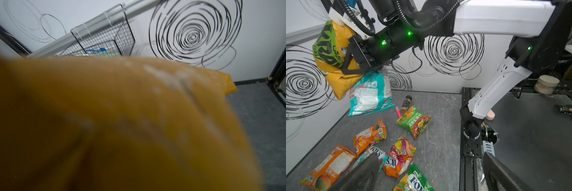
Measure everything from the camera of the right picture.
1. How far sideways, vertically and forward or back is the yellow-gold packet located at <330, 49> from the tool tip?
21.0 cm left, 6.1 cm up and 18.9 cm forward in the hand's frame.
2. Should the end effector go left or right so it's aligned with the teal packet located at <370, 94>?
Hmm, left.
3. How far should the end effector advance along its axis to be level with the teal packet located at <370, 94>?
Looks like 19.3 cm.
